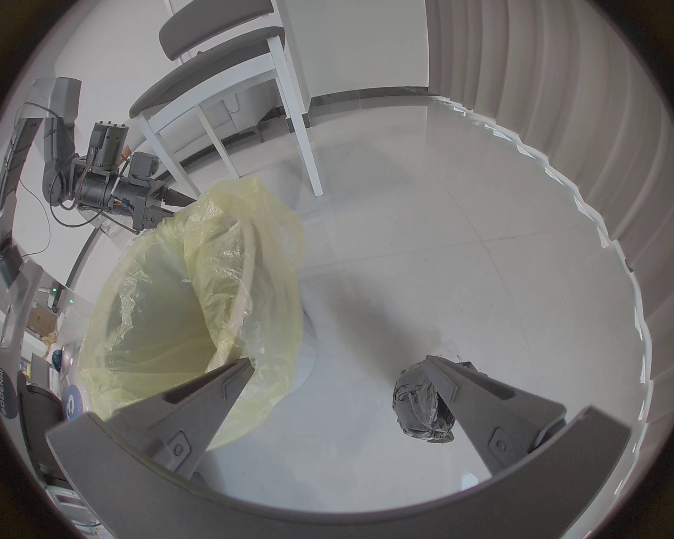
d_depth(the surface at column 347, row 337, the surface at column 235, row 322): 231 mm
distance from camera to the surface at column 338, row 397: 256 mm
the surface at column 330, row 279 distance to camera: 370 mm
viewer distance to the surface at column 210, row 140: 872 mm
